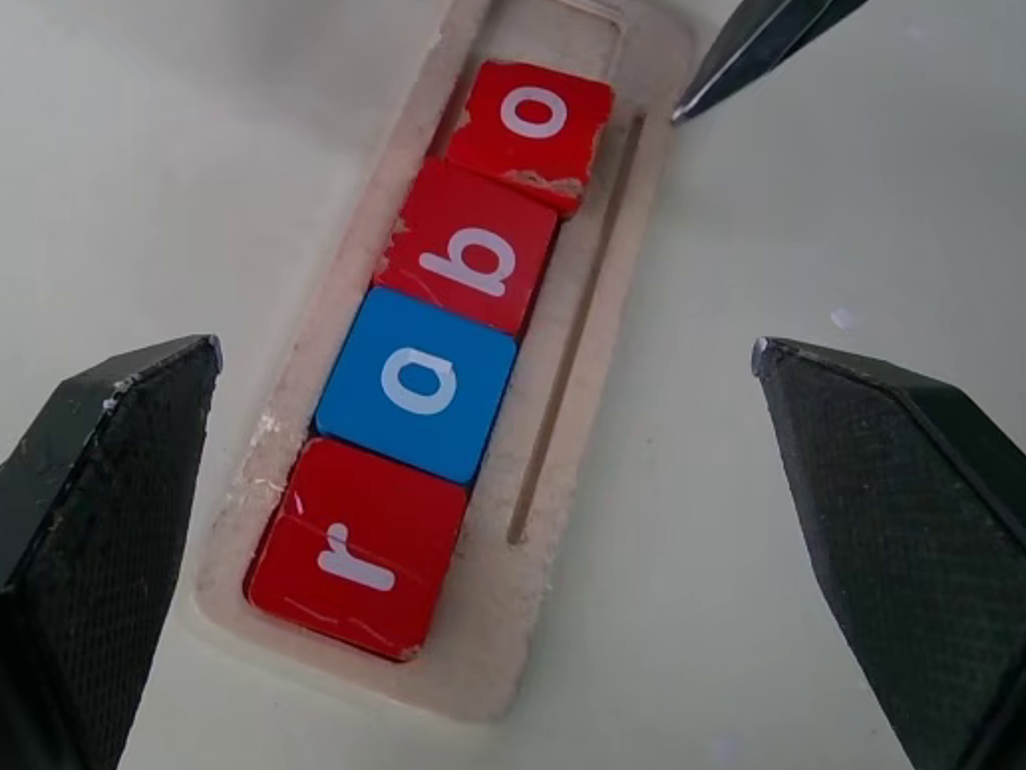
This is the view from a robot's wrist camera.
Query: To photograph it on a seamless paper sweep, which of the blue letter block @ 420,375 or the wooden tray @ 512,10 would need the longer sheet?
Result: the wooden tray
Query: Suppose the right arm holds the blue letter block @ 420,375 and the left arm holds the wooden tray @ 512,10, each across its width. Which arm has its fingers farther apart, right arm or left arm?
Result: left arm
